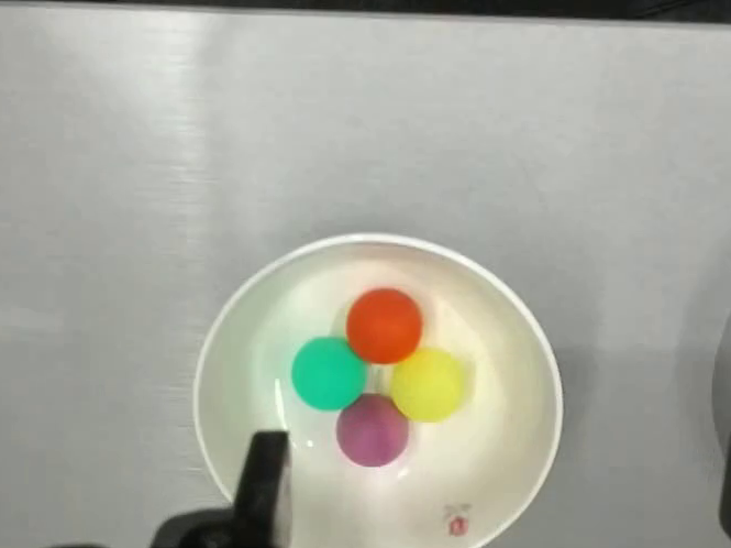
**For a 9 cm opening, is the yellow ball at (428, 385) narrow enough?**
yes

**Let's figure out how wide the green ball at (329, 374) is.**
3.7 cm

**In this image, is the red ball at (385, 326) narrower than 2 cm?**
no

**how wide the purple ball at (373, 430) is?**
I'd say 3.7 cm.

